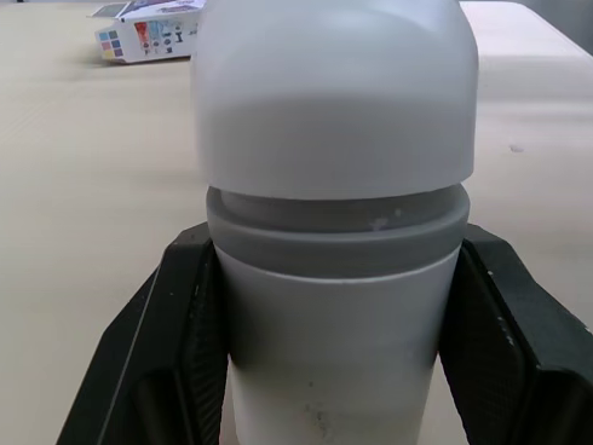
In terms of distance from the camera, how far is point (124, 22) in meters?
0.335

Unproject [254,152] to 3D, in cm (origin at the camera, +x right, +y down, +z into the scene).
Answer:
(-0.5, -0.9, 6.1)

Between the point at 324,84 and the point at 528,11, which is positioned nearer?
the point at 324,84

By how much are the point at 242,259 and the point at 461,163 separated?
0.034 m

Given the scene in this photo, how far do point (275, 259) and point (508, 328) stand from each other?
0.032 metres

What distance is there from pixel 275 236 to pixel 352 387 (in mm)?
30

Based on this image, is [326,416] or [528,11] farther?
[528,11]

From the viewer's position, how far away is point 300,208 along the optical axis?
0.063m

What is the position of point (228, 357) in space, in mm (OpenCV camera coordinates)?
(-13, 25, 88)

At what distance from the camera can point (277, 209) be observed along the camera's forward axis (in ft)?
0.210

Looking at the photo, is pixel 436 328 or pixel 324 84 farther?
pixel 436 328

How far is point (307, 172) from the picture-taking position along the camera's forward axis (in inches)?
2.36

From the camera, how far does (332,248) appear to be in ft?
0.207

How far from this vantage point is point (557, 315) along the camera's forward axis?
0.064 m

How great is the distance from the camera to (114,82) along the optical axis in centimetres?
33.3

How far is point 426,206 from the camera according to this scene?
0.065 m

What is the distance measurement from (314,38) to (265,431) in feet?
0.229

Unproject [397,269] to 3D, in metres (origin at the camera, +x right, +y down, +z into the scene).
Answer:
(0.014, 0.006, 0.066)

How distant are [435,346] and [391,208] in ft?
0.106

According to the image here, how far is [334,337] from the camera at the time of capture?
0.070 m

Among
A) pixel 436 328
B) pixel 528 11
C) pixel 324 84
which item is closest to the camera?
pixel 324 84

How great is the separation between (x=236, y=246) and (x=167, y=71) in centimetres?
31.3

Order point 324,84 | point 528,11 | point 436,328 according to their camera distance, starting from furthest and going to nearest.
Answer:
point 528,11, point 436,328, point 324,84
